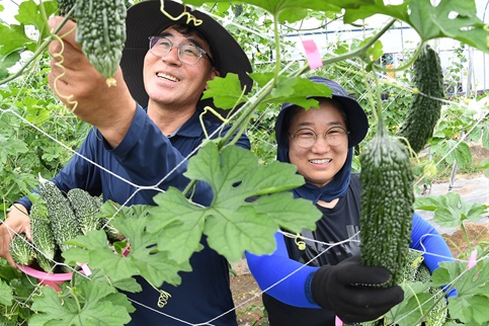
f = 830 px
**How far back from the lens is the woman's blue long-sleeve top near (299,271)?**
Approximately 5.4ft.

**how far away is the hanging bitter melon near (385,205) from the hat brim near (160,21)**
Approximately 2.8ft.

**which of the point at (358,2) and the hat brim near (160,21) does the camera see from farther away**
The hat brim near (160,21).

